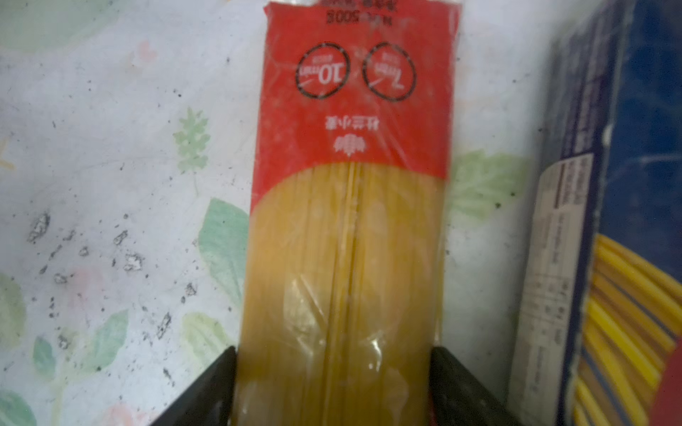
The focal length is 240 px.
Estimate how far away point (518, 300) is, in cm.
9.4
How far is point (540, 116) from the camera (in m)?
0.100
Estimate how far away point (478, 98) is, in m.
0.105
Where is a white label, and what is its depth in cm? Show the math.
Location: (564, 179)
Opposite edges: (524, 284), (573, 291)
Span in the image = sqrt((573 - 524)**2 + (291 - 284)**2) = 49 px
Physical span ~ 1.6 cm
Depth = focal length * physical span / span in the image = 240 * 1.6 / 49 = 7.8 cm
